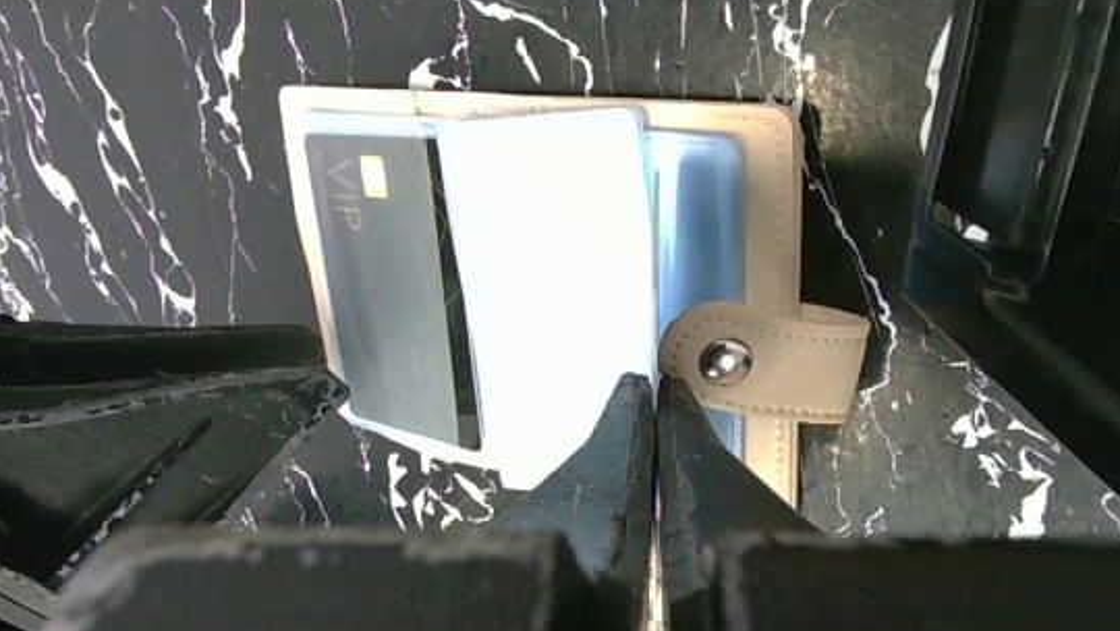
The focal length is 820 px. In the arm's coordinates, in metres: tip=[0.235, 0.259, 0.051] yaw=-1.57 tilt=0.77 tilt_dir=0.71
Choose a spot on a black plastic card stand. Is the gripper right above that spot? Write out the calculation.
Black plastic card stand: pixel (1118, 252)
Where the gripper would land: (753, 339)
Gap right in the picture ≈ 0.069 m
Gap up in the picture ≈ 0.033 m
Picture right, in the arm's axes = (cos(yaw), sin(yaw)) = (cos(-1.57), sin(-1.57)) = (0.001, -1.000)
Picture up, in the arm's axes = (-sin(yaw), cos(yaw)) = (1.000, 0.001)
Move = gap right × picture right + gap up × picture up = 0.069 × (0.001, -1.000) + 0.033 × (1.000, 0.001) = (0.033, -0.069) m
New position = tip + move = (0.235, 0.259) + (0.033, -0.069) = (0.268, 0.190) m
Distance to move = √(0.033² + (-0.069)²) = 0.076 m
Lined up (within 0.02 m)? 0.076 ≥ 0.02, so no
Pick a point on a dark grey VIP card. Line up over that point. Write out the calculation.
Dark grey VIP card: pixel (390, 277)
Where the gripper would land: (753, 339)
Gap right in the picture ≈ -0.104 m
Gap up in the picture ≈ 0.003 m
Picture right, in the arm's axes = (cos(yaw), sin(yaw)) = (cos(-1.57), sin(-1.57)) = (0.001, -1.000)
Picture up, in the arm's axes = (-sin(yaw), cos(yaw)) = (1.000, 0.001)
Move = gap right × picture right + gap up × picture up = -0.104 × (0.001, -1.000) + 0.003 × (1.000, 0.001) = (0.003, 0.104) m
New position = tip + move = (0.235, 0.259) + (0.003, 0.104) = (0.238, 0.363) m
Distance to move = √(0.003² + 0.104²) = 0.104 m
Lined up before the move (within 0.02 m)? 0.104 ≥ 0.02, so no
